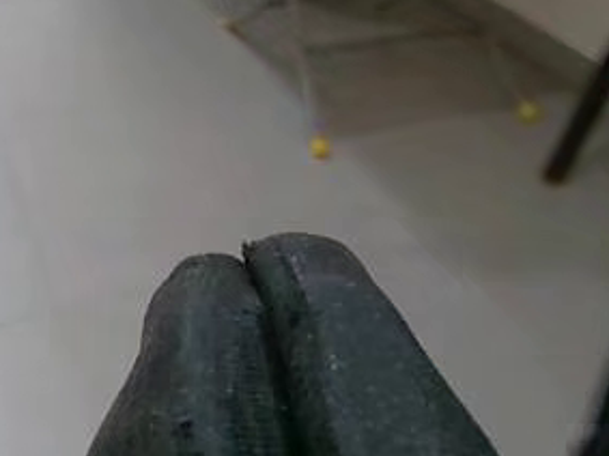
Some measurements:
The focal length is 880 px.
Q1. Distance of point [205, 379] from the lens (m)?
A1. ~0.070 m.

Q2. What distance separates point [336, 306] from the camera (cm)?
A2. ~7.7 cm.

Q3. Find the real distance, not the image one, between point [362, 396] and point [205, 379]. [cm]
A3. ~1.2 cm.

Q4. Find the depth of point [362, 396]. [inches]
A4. ~2.7 in.

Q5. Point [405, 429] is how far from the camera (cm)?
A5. ~6.7 cm.

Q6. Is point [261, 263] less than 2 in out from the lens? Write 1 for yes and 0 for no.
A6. 0

